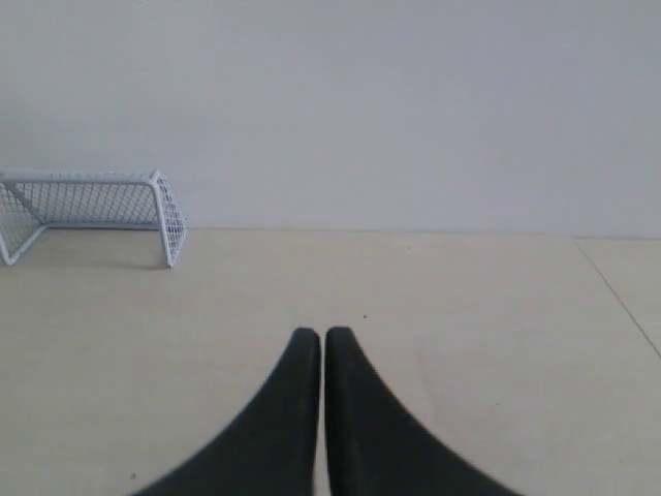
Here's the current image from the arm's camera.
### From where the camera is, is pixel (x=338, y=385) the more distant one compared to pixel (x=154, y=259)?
no

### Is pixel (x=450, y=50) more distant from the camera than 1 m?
no

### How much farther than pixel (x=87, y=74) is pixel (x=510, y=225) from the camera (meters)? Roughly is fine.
0.13

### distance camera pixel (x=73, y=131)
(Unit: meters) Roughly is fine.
0.61

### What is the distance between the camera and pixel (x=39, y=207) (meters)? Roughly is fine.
0.67

